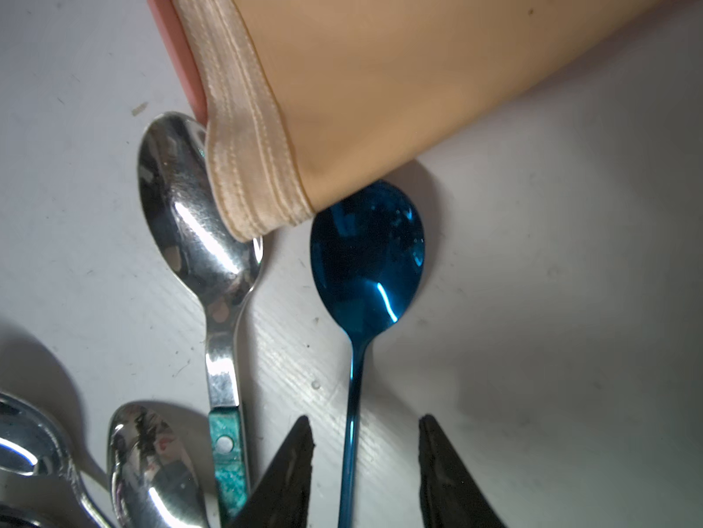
Moving a pointer leftward across the image, is the steel spoon at pixel 25,455 reached after the glossy blue spoon at pixel 368,244?
Yes.
To close up the packing gap between the gripper and the steel spoon at pixel 25,455, which direction should the steel spoon at pixel 25,455 be pushed, as seen from the camera, left or right?
Right.
